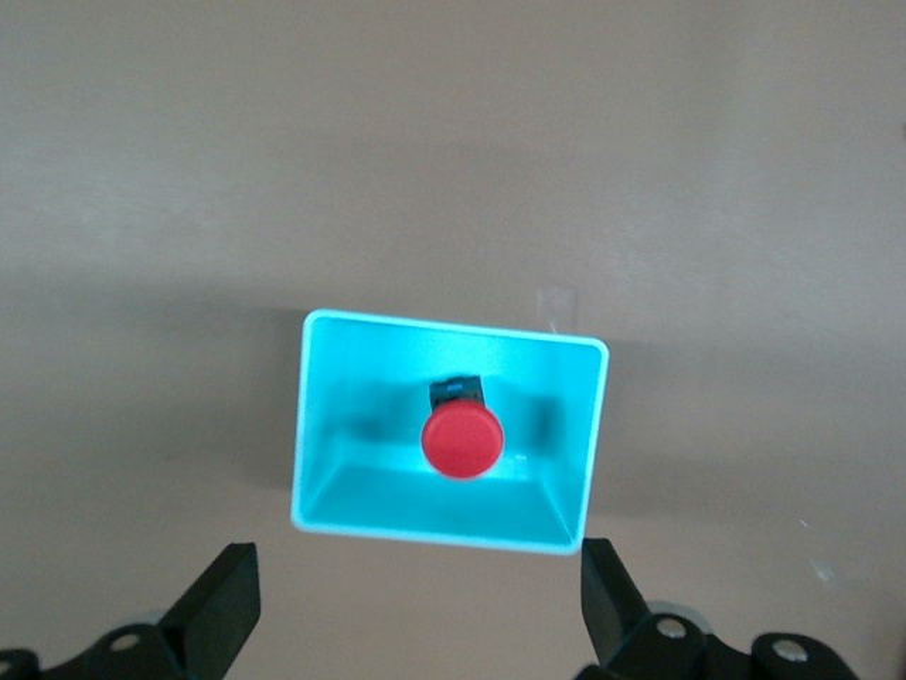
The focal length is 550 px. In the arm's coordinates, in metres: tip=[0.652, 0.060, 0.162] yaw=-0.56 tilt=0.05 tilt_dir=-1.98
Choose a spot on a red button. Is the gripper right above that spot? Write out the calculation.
Red button: at (460, 435)
Going straight down, the gripper lands at: (433, 454)
Offset right in the image ≈ 0.013 m
Offset up in the image ≈ 0.009 m
Image right, in the arm's axes = (cos(yaw), sin(yaw)) = (cos(-0.56), sin(-0.56)) = (0.847, -0.531)
Image up, in the arm's axes = (-sin(yaw), cos(yaw)) = (0.531, 0.847)
Move = offset right × image right + offset up × image up = 0.013 × (0.847, -0.531) + 0.009 × (0.531, 0.847) = (0.016, 0.001) m
New position = tip + move = (0.652, 0.060) + (0.016, 0.001) = (0.668, 0.061) m
Length of the move = √(0.016² + 0.001²) = 0.016 m
Lined up (within 0.02 m)? 0.016 < 0.02, so yes
